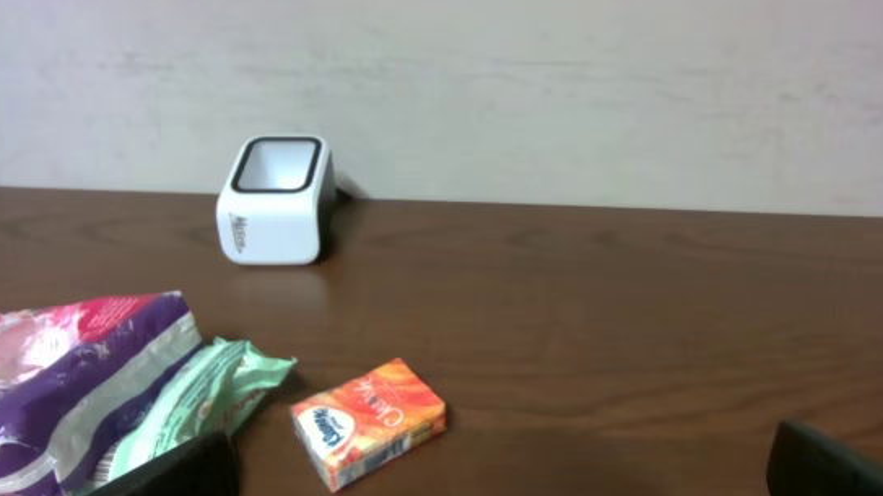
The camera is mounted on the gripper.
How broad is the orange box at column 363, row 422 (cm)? The orange box at column 363, row 422: about 7.3 cm.
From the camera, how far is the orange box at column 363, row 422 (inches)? That's 11.2 in.
